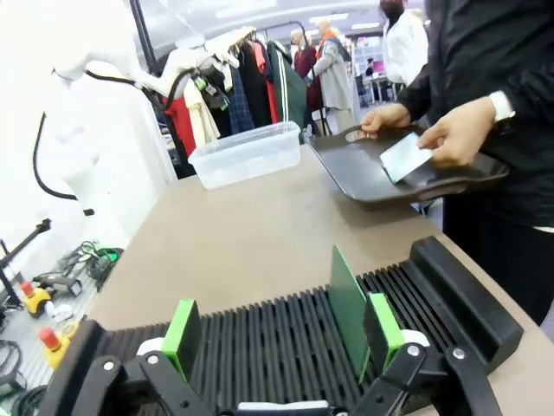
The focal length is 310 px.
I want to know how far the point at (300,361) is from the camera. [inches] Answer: 10.7 inches
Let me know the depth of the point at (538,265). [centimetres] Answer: 42.0 centimetres
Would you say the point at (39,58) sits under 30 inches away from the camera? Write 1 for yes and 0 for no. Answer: 0
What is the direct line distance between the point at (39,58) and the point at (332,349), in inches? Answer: 95.8 inches
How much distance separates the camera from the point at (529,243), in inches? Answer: 16.9 inches
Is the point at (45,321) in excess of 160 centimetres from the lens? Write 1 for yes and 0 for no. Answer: 0
